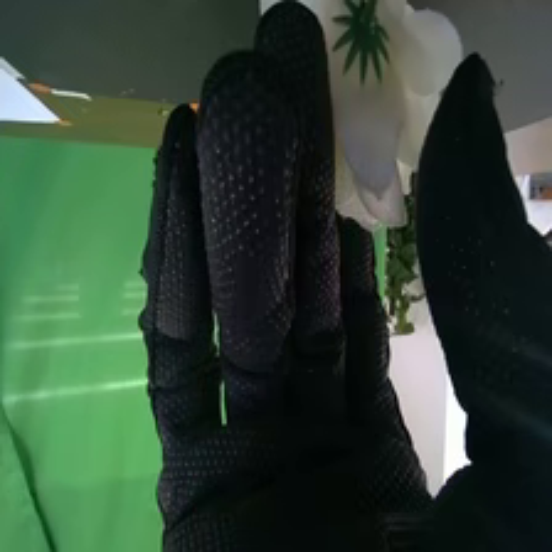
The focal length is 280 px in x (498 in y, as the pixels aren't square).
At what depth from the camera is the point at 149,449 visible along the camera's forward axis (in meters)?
1.183

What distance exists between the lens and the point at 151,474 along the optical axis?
1189mm

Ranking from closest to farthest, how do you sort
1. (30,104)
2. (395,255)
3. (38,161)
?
(30,104) → (38,161) → (395,255)

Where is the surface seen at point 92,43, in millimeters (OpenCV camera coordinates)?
(-107, -75, 159)

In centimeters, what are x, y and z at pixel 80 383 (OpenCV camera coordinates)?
(-78.4, 24.2, 109.0)

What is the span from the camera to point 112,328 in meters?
1.106

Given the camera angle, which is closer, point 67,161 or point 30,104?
point 30,104

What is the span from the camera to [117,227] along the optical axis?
42.28 inches

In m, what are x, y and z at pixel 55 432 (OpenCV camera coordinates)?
(-0.876, 0.349, 1.082)

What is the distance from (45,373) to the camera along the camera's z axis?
1.051m

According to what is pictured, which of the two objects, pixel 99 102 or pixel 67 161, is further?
pixel 67 161

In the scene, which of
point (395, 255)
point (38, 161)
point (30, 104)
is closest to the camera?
point (30, 104)

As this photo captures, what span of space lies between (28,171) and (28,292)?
0.804 feet

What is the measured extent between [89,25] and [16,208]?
45.86 inches

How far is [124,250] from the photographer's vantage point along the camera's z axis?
3.577 feet

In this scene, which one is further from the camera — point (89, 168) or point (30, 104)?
point (89, 168)

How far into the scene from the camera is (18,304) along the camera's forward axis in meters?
1.000

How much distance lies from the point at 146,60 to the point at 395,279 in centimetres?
297.6

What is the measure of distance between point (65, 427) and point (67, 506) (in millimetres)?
190

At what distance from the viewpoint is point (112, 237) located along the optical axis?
1.072 m

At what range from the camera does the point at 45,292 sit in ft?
3.357

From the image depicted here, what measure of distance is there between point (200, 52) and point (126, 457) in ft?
4.132

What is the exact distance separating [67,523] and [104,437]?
0.240m
